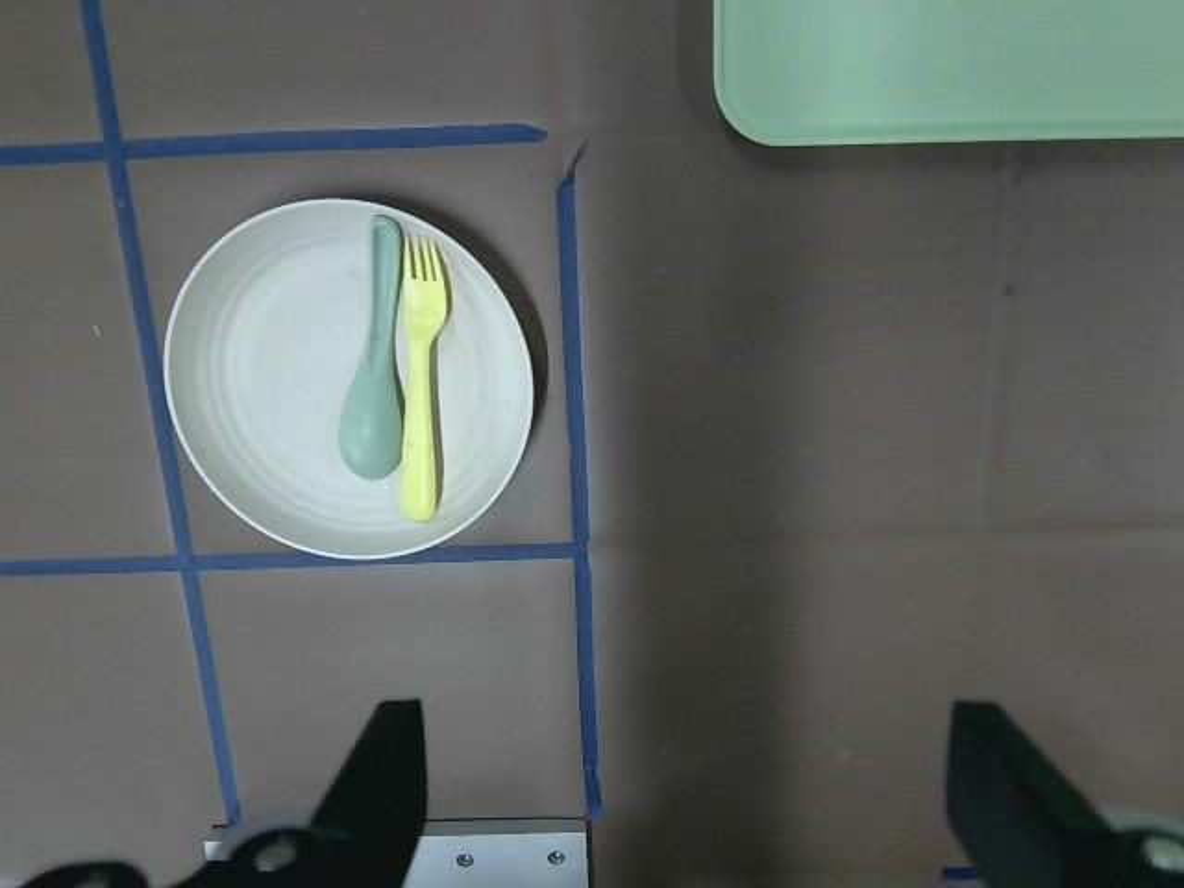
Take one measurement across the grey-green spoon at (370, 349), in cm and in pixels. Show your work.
Real size ≈ 14.5 cm
Edge pixels: (370, 222), (370, 478)
Size in the image = 478 - 222 = 256 px
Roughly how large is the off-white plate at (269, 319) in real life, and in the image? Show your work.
Real size ≈ 20.4 cm
Edge pixels: (165, 379), (531, 379)
Size in the image = 531 - 165 = 366 px
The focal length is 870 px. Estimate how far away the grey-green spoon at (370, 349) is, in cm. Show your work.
Distance = focal length * real size / size in the image = 870 * 14.5 / 256 = 49.3 cm
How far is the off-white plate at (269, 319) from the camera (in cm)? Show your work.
Distance = focal length * real size / size in the image = 870 * 20.4 / 366 = 48.5 cm
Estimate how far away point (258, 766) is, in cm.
56.9
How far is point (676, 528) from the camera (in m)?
0.523
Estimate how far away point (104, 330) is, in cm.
48.8
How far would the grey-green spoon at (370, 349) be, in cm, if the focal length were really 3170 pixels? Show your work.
Distance = focal length * real size / size in the image = 3170 * 14.5 / 256 = 179.6 cm
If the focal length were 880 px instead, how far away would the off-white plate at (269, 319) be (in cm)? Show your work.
Distance = focal length * real size / size in the image = 880 * 20.4 / 366 = 49.0 cm
